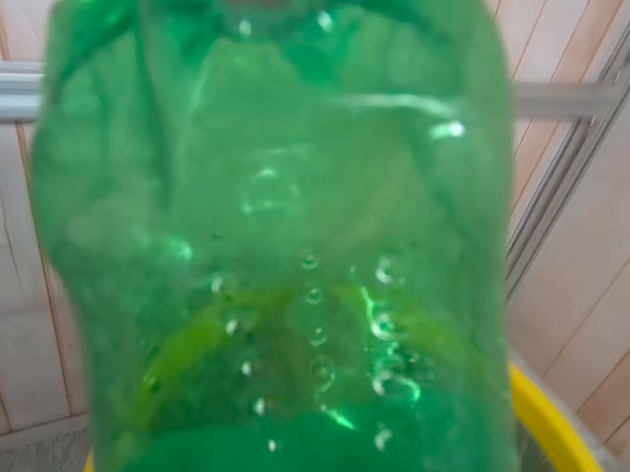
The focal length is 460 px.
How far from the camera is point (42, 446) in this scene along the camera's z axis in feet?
1.65

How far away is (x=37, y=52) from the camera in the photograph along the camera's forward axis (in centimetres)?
36.2

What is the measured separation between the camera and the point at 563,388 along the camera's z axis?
0.78 meters

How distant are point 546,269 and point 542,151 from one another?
196 mm

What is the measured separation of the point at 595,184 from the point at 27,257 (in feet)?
2.43

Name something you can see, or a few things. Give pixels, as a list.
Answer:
- green bottle (275,246)

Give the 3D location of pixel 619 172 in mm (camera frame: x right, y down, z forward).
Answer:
(431, -82, 671)

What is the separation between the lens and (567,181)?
2.353 feet

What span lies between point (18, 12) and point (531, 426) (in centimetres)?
44.3

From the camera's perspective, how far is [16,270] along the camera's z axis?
0.44m

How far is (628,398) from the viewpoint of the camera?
68.6 cm

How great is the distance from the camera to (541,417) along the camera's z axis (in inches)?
11.23

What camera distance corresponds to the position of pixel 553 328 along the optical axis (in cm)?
78.3

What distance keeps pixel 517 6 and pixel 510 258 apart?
16.11 inches

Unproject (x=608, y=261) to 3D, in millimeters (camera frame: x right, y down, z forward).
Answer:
(436, 39, 696)
